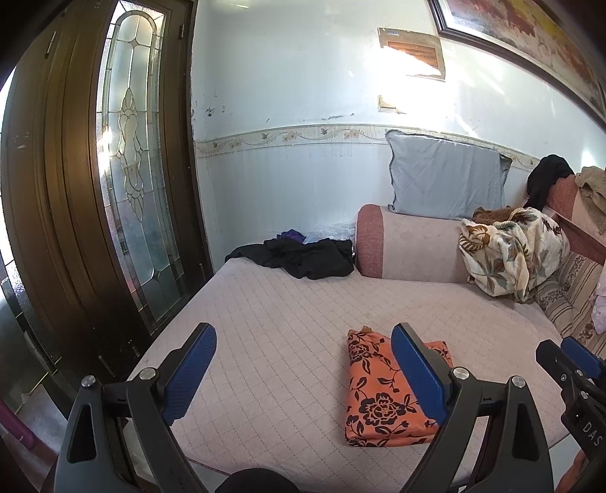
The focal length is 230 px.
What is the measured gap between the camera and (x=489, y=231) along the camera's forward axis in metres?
0.649

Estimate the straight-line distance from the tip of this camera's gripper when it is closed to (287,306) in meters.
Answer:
0.563

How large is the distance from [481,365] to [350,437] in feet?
1.296

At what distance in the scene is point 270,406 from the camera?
377 mm

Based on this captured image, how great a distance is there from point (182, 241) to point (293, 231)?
568 mm

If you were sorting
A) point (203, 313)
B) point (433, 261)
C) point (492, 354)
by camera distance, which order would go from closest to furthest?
point (492, 354) < point (203, 313) < point (433, 261)

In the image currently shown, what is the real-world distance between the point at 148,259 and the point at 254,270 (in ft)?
1.582

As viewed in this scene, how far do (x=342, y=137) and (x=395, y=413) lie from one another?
1055 mm

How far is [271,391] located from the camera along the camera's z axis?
409 mm

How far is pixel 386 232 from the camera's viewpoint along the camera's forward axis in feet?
2.781

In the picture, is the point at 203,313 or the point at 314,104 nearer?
the point at 203,313

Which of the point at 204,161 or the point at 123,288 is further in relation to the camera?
the point at 204,161

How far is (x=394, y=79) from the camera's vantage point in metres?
0.780

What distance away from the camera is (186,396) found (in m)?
0.073

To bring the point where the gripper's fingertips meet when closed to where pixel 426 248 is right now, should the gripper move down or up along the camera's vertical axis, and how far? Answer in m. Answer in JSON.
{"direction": "up", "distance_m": 0.080}

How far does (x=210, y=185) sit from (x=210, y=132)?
0.303m

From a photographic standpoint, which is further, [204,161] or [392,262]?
[204,161]

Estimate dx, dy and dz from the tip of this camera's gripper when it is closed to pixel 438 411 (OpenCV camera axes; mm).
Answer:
(49, 19, -71)

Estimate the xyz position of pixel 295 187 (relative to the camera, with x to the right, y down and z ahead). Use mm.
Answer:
(-30, -359, 1112)

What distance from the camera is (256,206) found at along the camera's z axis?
119.7 centimetres

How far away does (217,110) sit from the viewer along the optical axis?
1.003m

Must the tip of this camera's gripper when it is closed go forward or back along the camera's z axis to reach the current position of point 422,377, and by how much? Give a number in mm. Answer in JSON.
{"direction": "back", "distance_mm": 55}

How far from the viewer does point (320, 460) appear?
0.276 m

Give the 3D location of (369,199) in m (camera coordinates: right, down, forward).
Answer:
(0.320, -0.291, 1.050)

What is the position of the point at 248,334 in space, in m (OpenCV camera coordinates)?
(-0.138, 0.190, 0.569)

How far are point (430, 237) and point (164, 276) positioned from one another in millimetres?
1158

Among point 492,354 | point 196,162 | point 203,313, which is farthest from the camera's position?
point 196,162
